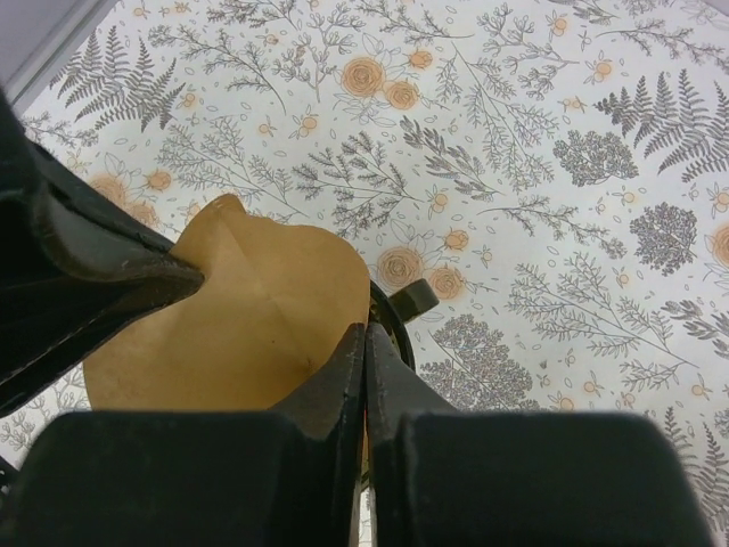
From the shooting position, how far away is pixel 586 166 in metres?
0.392

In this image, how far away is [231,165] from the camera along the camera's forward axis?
0.405 metres

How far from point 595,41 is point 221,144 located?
357mm

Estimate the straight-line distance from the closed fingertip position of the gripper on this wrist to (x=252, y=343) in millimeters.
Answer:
60

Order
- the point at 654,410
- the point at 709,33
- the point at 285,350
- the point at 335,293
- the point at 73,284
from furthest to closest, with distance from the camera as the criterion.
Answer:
the point at 709,33, the point at 654,410, the point at 285,350, the point at 335,293, the point at 73,284

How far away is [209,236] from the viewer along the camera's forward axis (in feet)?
0.523

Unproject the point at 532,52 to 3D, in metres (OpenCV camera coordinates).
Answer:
(0.151, -0.208, 0.407)

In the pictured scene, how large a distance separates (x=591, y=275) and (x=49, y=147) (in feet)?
1.664

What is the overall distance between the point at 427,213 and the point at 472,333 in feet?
0.362

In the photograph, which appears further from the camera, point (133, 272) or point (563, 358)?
point (563, 358)

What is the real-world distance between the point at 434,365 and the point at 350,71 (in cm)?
27.7

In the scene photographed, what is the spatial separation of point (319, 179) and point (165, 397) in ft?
0.874

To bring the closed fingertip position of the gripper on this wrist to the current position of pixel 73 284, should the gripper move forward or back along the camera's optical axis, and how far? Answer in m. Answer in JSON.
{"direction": "back", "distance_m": 0.034}

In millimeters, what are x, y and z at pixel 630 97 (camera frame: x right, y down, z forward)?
(236, -163, 399)

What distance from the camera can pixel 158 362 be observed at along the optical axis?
17.4cm

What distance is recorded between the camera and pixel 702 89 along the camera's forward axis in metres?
0.397

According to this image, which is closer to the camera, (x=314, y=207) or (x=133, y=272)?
(x=133, y=272)

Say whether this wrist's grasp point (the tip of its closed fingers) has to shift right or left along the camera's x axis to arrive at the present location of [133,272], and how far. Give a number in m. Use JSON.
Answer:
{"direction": "left", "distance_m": 0.062}

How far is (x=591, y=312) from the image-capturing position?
376mm

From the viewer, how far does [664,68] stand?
401 millimetres

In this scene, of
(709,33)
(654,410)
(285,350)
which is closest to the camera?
(285,350)

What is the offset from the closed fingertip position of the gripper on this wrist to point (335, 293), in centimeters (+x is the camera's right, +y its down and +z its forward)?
(-1.1, -1.4, 2.0)

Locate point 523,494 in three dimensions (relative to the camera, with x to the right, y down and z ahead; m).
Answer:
(0.010, 0.014, 0.029)

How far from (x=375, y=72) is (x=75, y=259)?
0.378 meters

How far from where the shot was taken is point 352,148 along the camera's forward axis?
40.3cm

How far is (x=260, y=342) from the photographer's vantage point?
18.7cm

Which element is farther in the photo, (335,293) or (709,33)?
(709,33)
